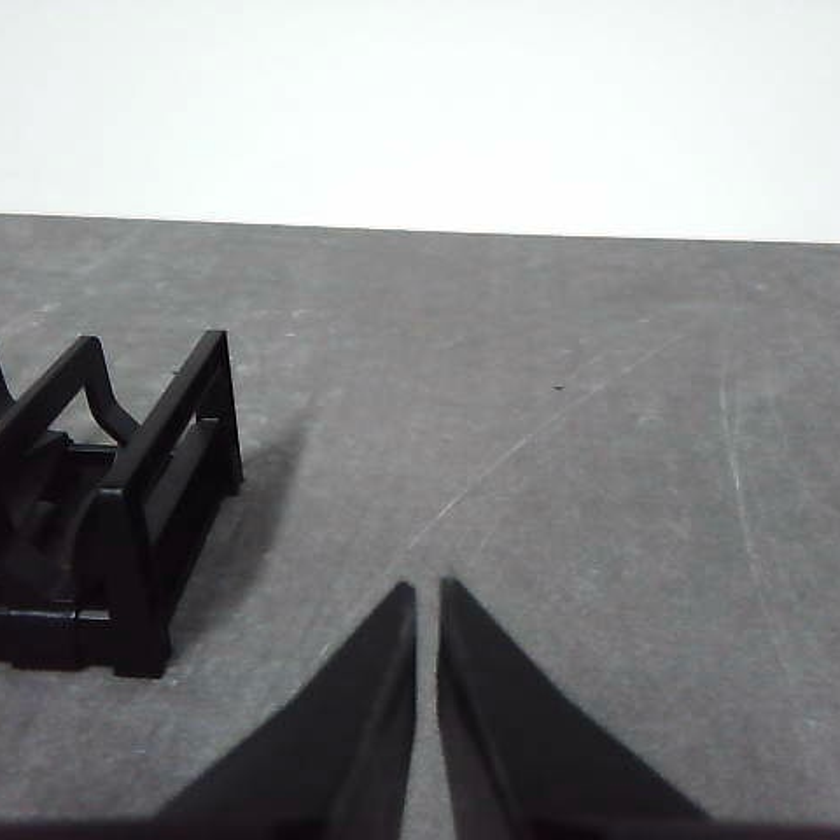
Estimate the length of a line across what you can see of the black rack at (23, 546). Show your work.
Actual size ≈ 10.7 cm
Opposite edges: (47, 370), (47, 667)
Size in pixels = 667 − 370 = 297 px
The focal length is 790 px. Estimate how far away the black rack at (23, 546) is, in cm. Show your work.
Depth = focal length × actual size / size in pixels = 790 × 10.7 / 297 = 28.5 cm
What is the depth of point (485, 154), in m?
0.695
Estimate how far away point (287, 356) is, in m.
0.494
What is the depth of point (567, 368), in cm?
49.0
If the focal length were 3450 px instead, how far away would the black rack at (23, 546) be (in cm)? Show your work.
Depth = focal length × actual size / size in pixels = 3450 × 10.7 / 297 = 124.3 cm
